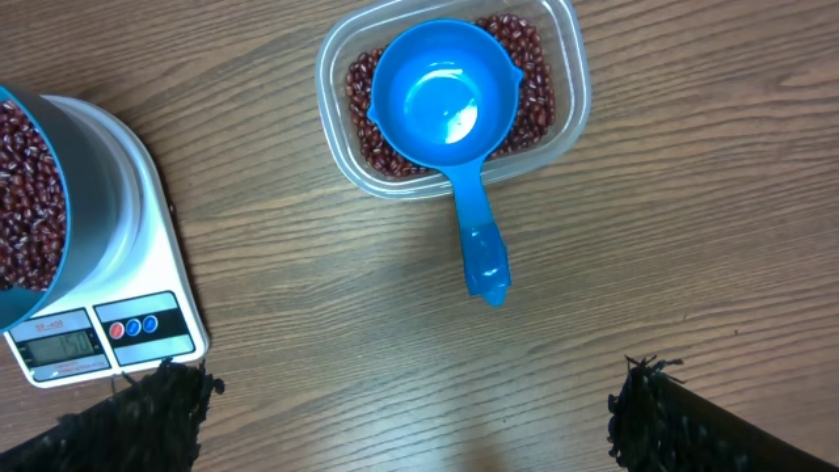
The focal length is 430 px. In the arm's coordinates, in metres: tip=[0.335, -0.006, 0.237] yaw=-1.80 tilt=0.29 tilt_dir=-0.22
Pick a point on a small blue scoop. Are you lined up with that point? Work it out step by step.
Small blue scoop: at (447, 79)
Spot straight below the gripper: (418, 235)
Error right in the image ≈ 0.019 m
Error up in the image ≈ 0.113 m
Image right, in the arm's axes = (cos(yaw), sin(yaw)) = (cos(-1.80), sin(-1.80)) = (-0.227, -0.974)
Image up, in the arm's axes = (-sin(yaw), cos(yaw)) = (0.974, -0.227)
Move = error right × image right + error up × image up = 0.019 × (-0.227, -0.974) + 0.113 × (0.974, -0.227) = (0.106, -0.044) m
New position = tip + move = (0.335, -0.006) + (0.106, -0.044) = (0.441, -0.050) m
Length of the move = √(0.106² + (-0.044)²) = 0.115 m
Lined up (within 0.02 m)? 0.115 ≥ 0.02, so no
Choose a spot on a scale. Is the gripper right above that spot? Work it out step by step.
Scale: at (123, 323)
Spot straight below the gripper: (418, 235)
Error right in the image ≈ -0.233 m
Error up in the image ≈ -0.070 m
Image right, in the arm's axes = (cos(yaw), sin(yaw)) = (cos(-1.80), sin(-1.80)) = (-0.227, -0.974)
Image up, in the arm's axes = (-sin(yaw), cos(yaw)) = (0.974, -0.227)
Move = error right × image right + error up × image up = -0.233 × (-0.227, -0.974) + (-0.070) × (0.974, -0.227) = (-0.015, 0.243) m
New position = tip + move = (0.335, -0.006) + (-0.015, 0.243) = (0.320, 0.237) m
Length of the move = √((-0.015)² + 0.243²) = 0.243 m
Lined up (within 0.02 m)? 0.243 ≥ 0.02, so no
